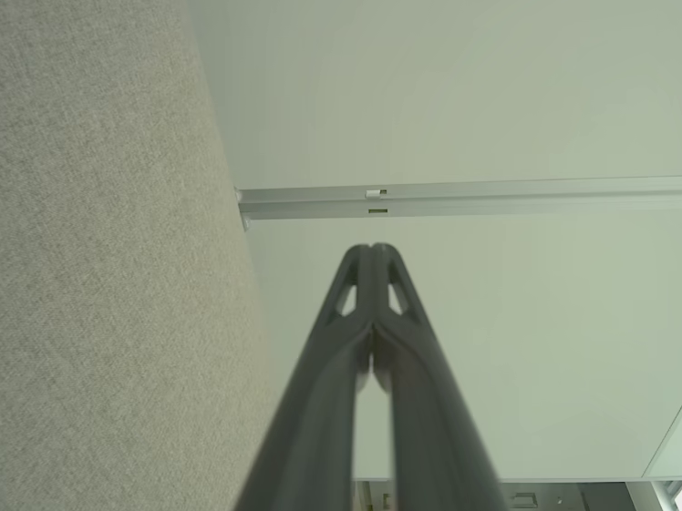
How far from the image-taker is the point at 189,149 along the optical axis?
31.1cm

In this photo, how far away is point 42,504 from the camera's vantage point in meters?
0.180

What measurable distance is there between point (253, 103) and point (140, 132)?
0.396 meters

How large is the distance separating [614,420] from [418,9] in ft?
2.956

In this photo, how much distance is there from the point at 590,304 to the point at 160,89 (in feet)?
2.464

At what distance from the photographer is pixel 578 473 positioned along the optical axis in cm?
103.2

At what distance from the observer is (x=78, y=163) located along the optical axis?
202 millimetres

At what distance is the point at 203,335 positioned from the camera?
0.325 m

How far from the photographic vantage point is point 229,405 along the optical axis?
1.215 ft

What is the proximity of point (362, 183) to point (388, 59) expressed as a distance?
185 millimetres

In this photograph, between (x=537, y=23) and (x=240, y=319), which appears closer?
(x=240, y=319)

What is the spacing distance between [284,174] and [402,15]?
0.281 m

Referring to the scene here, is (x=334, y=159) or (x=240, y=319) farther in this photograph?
(x=334, y=159)

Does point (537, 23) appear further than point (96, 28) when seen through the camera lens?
Yes

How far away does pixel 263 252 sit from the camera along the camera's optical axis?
0.797 metres

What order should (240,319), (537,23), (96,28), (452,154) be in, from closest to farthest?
(96,28) → (240,319) → (537,23) → (452,154)

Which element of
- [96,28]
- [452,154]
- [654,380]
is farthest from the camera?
[654,380]

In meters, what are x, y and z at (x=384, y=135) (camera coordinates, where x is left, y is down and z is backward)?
(-0.062, -0.171, -0.621)

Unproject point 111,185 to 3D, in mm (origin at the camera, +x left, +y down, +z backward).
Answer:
(115, -36, -226)

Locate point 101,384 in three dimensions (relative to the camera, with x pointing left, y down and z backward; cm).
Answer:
(11.3, 6.1, -21.5)

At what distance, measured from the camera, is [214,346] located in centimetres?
34.3

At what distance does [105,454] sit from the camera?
0.218 metres

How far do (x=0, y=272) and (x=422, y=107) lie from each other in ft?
1.738
